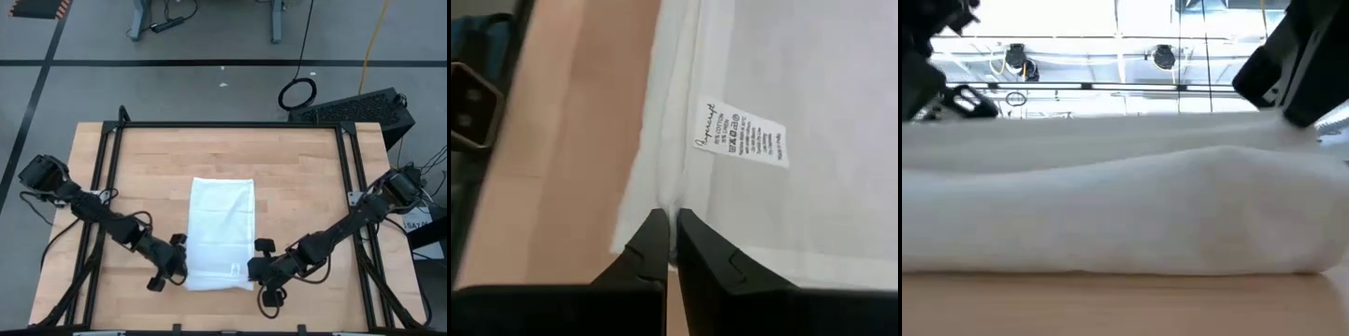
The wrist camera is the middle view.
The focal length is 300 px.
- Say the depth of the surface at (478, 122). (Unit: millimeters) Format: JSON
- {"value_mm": 178}
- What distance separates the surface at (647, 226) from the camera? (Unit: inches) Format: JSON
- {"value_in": 3.5}
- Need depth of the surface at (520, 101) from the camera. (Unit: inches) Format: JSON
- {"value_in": 8.3}
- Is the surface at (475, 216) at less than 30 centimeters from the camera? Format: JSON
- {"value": true}
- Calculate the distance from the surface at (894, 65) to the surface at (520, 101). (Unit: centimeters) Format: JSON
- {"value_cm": 24.9}
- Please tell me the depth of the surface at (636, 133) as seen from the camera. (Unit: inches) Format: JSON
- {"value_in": 7.7}
